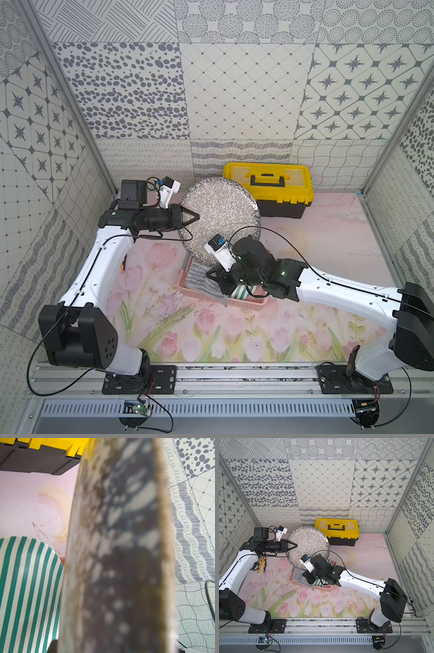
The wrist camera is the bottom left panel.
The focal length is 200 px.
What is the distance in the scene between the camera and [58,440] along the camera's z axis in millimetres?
342

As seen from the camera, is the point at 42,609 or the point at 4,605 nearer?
the point at 4,605

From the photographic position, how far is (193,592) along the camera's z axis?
840 millimetres

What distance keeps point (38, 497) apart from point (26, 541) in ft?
0.671

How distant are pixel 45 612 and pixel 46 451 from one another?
0.280 m

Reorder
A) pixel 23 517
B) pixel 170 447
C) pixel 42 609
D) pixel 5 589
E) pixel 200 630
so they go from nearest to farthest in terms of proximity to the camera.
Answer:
pixel 5 589
pixel 42 609
pixel 23 517
pixel 170 447
pixel 200 630

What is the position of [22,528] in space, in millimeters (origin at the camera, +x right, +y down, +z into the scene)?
(-182, -34, 395)

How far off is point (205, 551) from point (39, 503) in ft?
2.022

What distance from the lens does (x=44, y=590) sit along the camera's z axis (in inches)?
13.17

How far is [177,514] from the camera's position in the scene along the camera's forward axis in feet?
2.586

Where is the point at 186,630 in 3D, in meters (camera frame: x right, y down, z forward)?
(0.319, 0.329, 0.893)

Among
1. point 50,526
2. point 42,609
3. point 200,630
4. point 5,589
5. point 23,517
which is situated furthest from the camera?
point 200,630

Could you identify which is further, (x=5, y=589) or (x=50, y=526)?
(x=50, y=526)

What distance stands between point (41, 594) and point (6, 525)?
0.149 m

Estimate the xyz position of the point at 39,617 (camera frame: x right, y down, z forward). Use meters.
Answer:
(-0.120, 0.118, 0.333)

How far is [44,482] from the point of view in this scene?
48.2 cm

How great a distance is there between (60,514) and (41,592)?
0.760 ft

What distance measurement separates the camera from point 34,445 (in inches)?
11.99

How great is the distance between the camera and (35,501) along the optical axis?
442mm

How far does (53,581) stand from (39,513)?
17.3 cm

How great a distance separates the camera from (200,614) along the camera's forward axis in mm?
849

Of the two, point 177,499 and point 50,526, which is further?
point 177,499

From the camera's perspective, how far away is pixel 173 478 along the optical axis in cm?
76.2
